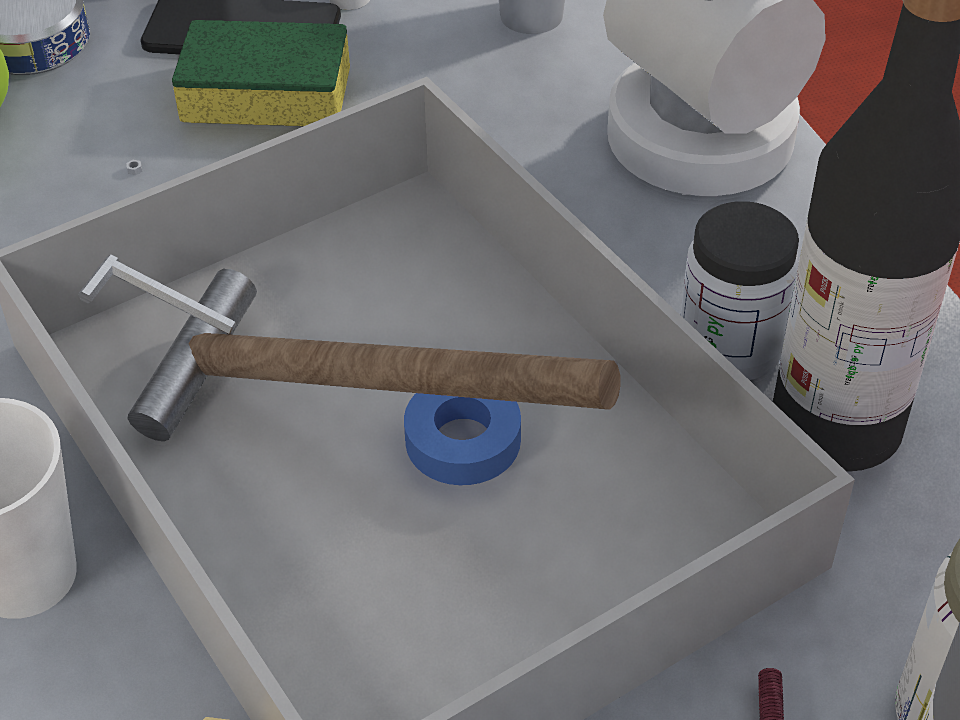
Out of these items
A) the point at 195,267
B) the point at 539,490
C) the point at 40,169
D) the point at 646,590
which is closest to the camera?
the point at 646,590

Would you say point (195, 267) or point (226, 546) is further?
point (195, 267)

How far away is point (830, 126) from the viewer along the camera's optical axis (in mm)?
2547

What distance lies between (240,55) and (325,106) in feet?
0.237

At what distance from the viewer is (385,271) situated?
3.224ft

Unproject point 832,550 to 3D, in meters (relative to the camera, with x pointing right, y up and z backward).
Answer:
(0.184, -0.100, -0.813)

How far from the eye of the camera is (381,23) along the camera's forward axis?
1171mm

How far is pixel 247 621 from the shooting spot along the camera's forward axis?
31.70 inches

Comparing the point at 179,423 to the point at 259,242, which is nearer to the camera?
the point at 179,423

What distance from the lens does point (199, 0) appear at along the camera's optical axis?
1.180 m

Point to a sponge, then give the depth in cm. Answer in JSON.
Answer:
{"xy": [261, 72], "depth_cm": 107.0}

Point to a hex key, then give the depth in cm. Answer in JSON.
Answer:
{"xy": [154, 289], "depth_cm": 88.5}

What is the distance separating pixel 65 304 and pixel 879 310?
479 mm

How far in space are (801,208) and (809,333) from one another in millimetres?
228

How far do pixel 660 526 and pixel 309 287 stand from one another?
278 mm

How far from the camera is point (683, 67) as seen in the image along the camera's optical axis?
0.968 meters

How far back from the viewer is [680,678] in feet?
2.567

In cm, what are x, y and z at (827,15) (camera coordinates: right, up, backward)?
(61.7, 61.2, -276.0)

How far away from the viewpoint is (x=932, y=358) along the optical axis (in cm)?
93.0
